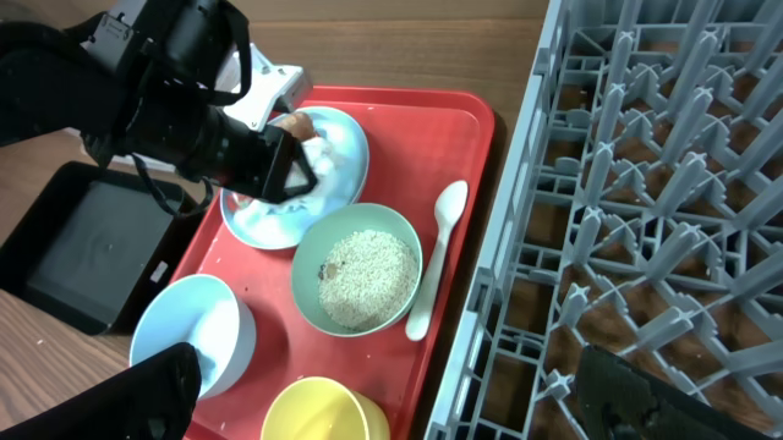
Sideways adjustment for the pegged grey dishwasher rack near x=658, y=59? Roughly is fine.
Compared with the fingertips, the pegged grey dishwasher rack near x=658, y=59 sits off to the side by 25 cm right.

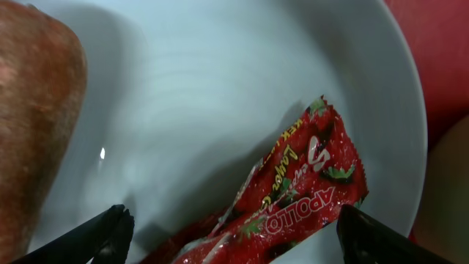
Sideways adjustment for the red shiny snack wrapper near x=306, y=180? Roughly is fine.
Compared with the fingertips, the red shiny snack wrapper near x=306, y=180 sits off to the side by 3 cm right.

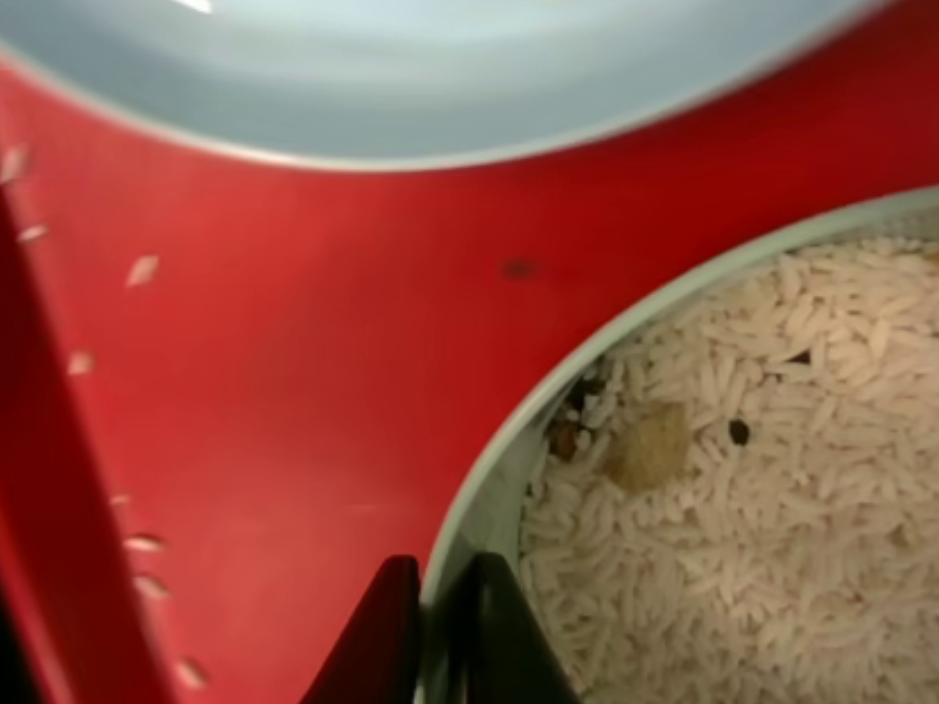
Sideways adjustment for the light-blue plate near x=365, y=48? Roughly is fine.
Compared with the fingertips, the light-blue plate near x=365, y=48 sits off to the side by 1 cm left.

